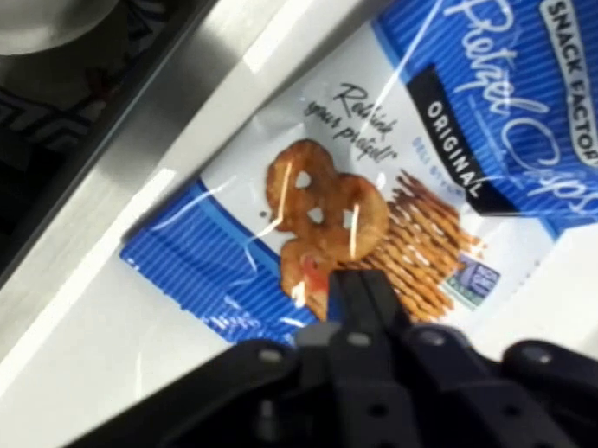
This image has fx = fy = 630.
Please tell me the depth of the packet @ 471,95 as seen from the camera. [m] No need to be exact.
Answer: Its depth is about 0.20 meters.
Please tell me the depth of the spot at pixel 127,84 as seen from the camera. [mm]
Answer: About 227 millimeters from the camera.
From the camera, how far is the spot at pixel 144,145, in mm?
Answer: 202 millimeters, roughly.
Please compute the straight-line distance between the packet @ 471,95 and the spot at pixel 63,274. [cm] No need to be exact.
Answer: They're about 14 centimeters apart.
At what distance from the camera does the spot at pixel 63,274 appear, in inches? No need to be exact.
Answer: 8 inches from the camera.
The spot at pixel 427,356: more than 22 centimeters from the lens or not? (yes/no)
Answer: no
